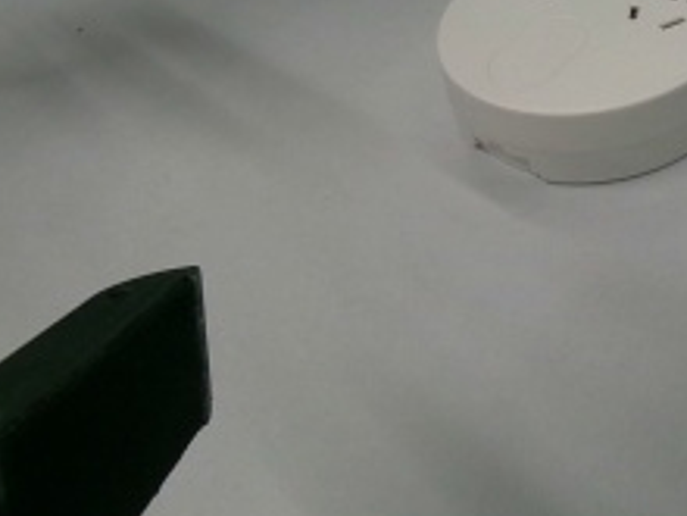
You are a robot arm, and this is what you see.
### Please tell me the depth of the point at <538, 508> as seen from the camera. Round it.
approximately 15 centimetres

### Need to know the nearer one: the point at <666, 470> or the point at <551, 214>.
the point at <666, 470>

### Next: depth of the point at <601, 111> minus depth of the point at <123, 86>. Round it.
approximately -17 centimetres

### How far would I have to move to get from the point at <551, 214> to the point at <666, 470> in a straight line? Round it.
approximately 8 centimetres

